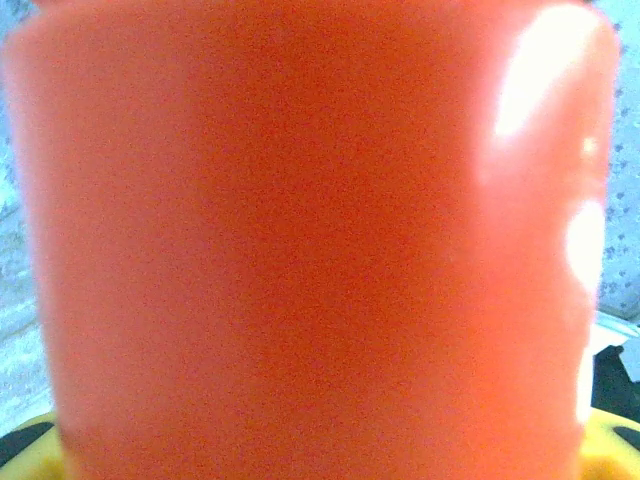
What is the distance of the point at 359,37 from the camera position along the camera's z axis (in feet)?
0.157

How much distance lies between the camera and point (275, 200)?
50mm

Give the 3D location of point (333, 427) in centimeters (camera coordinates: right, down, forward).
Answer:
(0.1, 2.6, 5.5)

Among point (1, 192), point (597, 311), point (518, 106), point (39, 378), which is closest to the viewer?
point (518, 106)

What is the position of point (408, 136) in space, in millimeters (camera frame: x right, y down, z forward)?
(11, -13, 49)

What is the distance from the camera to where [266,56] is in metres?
0.048

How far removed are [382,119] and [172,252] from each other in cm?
3.2

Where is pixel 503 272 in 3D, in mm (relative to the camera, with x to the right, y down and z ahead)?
(24, 4, 53)

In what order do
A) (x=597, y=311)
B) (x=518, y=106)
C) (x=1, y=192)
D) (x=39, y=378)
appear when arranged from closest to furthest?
(x=518, y=106)
(x=39, y=378)
(x=1, y=192)
(x=597, y=311)

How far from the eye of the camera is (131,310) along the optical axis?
0.055m

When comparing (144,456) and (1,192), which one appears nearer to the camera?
(144,456)

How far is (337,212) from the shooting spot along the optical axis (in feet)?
0.166

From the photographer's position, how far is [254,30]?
0.157 feet

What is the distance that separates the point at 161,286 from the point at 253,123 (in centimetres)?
2.5

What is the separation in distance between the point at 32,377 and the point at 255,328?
16.96 inches

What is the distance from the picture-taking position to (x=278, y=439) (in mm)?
55

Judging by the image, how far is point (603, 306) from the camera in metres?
0.751

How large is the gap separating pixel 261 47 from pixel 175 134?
0.050ft

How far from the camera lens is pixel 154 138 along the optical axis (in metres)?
0.050

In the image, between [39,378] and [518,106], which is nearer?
[518,106]

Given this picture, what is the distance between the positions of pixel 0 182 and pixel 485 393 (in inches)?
24.35

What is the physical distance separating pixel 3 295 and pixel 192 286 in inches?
19.43

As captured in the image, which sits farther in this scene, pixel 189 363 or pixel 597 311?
pixel 597 311
